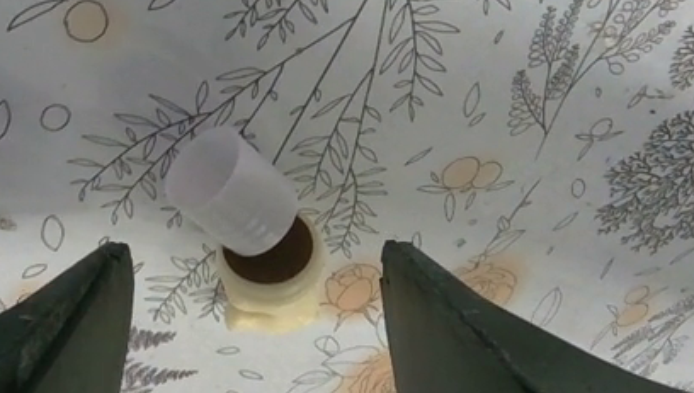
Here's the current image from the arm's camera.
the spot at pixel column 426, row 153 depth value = 7 inches.
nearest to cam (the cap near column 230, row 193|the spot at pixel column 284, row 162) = The cap near column 230, row 193.
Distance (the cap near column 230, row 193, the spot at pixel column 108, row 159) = 1 inch.
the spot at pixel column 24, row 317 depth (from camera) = 4 inches.
